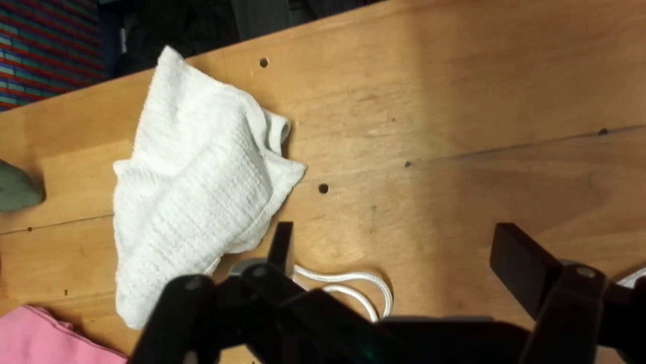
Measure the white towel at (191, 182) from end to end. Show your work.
Physical size ≈ 20.9 cm
Edge pixels: (116, 309), (245, 92)
Apparent size = √((245 − 116)² + (309 − 92)²) = 252 px
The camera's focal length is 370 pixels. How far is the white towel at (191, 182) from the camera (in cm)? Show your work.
Distance = focal length × physical size / apparent size = 370 × 20.9 / 252 = 30.7 cm
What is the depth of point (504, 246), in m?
0.15
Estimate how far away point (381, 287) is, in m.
0.31
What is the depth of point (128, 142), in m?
0.39
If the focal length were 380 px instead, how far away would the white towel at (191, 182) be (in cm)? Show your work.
Distance = focal length × physical size / apparent size = 380 × 20.9 / 252 = 31.5 cm
